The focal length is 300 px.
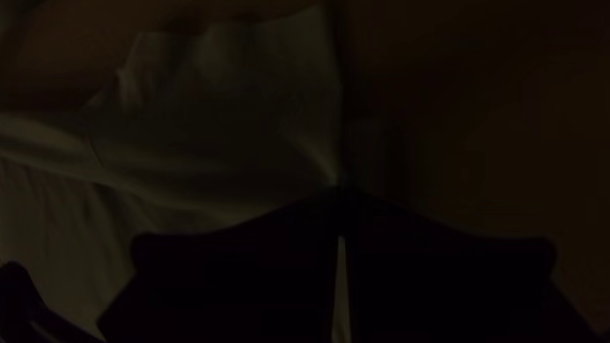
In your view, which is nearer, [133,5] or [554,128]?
[554,128]

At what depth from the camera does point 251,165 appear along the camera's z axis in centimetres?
14.9

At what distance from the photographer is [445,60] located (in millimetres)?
158

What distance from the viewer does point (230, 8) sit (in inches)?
6.98

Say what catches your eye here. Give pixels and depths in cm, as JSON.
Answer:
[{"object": "shirt", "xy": [213, 153], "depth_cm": 15.2}]

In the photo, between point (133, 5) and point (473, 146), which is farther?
point (133, 5)

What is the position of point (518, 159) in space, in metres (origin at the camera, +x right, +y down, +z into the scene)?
(0.131, -0.002, 0.154)

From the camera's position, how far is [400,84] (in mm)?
164

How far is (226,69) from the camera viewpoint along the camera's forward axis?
15.4 centimetres

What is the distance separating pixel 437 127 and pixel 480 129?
0.03m

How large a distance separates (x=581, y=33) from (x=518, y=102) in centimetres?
9.0

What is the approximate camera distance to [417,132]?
6.48 inches

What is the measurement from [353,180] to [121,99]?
0.15 m

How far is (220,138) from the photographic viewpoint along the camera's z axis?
15.3 cm

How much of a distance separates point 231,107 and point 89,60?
171 millimetres

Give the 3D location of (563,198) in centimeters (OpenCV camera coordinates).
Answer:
(17.2, 2.8, 15.0)

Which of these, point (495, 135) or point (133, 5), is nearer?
point (495, 135)

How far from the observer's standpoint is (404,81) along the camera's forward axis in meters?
0.16
